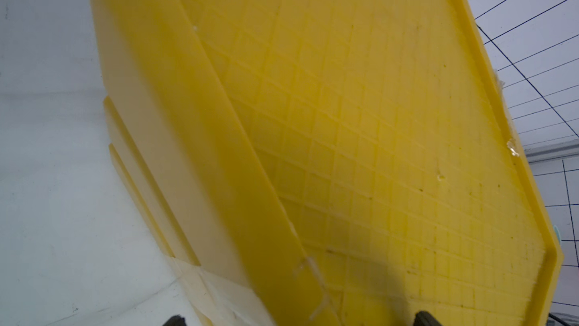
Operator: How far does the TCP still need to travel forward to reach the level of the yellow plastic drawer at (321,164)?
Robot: 16 mm
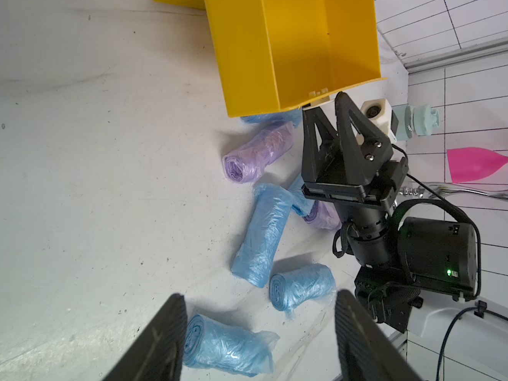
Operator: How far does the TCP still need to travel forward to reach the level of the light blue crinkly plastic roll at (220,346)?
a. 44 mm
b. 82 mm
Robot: b. 82 mm
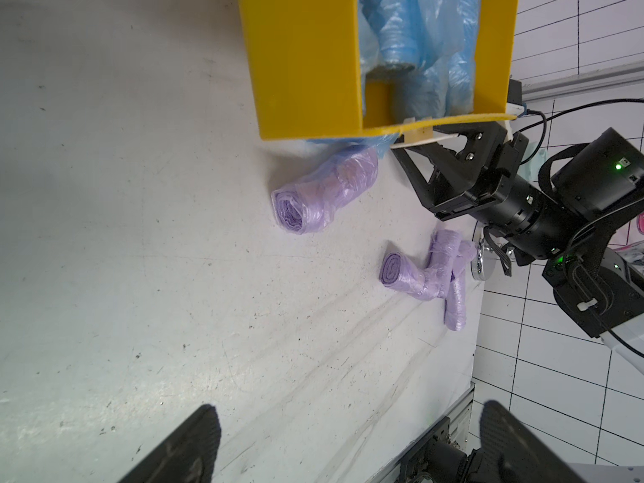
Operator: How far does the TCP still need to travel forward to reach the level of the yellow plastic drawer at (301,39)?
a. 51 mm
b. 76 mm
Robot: a. 51 mm
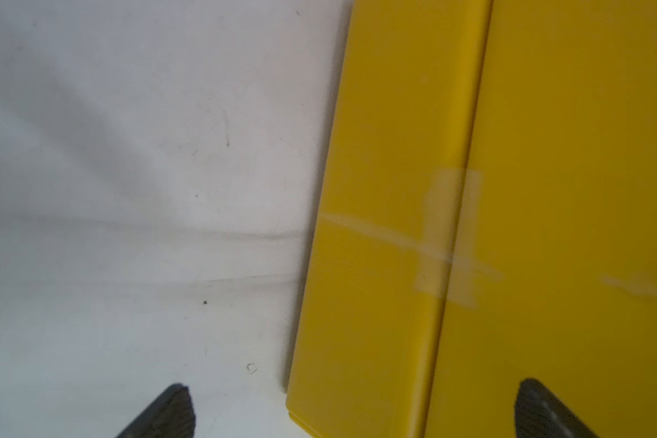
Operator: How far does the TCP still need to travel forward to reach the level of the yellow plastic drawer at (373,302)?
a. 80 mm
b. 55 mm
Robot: b. 55 mm
